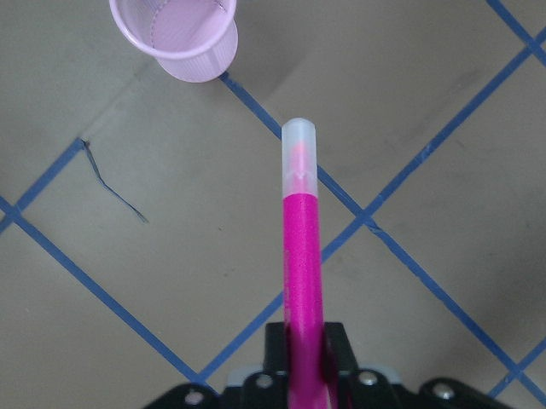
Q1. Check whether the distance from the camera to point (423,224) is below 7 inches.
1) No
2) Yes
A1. 1

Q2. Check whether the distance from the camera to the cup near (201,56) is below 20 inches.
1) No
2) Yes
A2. 2

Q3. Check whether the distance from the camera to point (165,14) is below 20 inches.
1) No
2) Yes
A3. 2

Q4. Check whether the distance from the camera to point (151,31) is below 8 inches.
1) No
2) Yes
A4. 1

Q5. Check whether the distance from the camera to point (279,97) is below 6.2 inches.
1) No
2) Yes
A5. 1

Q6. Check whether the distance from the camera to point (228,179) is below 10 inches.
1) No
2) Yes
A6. 1

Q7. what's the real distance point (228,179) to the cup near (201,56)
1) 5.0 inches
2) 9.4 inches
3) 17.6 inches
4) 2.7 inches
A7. 1

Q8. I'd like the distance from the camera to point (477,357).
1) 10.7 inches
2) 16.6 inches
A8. 2

